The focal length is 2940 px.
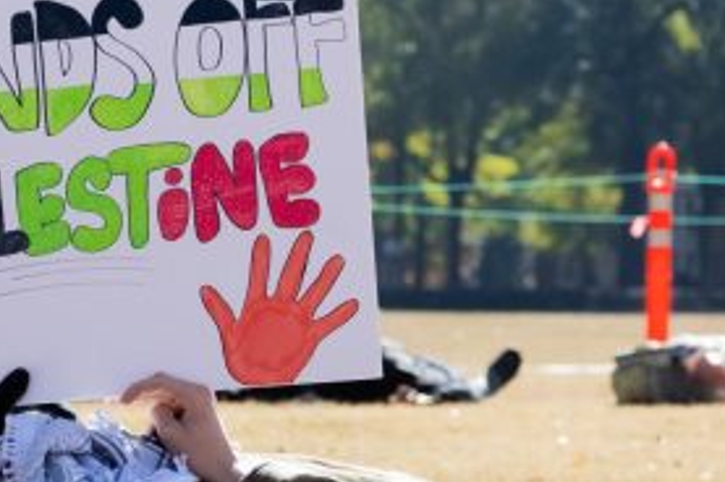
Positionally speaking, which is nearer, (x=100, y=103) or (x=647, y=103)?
(x=100, y=103)

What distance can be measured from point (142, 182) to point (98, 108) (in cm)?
21

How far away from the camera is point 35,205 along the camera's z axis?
7.20 metres

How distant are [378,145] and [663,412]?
6103 cm

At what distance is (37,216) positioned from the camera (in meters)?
7.19

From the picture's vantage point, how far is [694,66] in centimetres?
7308

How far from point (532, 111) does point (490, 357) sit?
147 ft

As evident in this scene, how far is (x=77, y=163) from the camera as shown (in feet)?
23.8

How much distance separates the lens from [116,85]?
7.27 meters

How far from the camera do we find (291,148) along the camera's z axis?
7.25m

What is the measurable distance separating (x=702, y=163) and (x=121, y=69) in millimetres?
65427

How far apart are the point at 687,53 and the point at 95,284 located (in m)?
67.2

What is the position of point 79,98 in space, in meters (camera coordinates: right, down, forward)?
(-0.70, -0.35, 7.26)

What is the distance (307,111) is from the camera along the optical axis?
727cm

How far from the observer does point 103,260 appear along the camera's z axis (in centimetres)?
718

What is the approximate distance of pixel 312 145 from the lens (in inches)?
285

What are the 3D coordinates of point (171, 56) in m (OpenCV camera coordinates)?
(-0.47, -0.45, 7.25)

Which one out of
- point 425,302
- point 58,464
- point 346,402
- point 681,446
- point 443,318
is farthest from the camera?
point 425,302

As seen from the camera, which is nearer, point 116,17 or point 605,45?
point 116,17

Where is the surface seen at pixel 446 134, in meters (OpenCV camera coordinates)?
(2.13, -2.70, 75.06)

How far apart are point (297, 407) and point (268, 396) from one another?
0.85 m

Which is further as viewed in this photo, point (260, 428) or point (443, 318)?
point (443, 318)

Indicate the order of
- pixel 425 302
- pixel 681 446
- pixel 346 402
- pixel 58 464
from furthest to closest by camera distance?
pixel 425 302
pixel 346 402
pixel 681 446
pixel 58 464
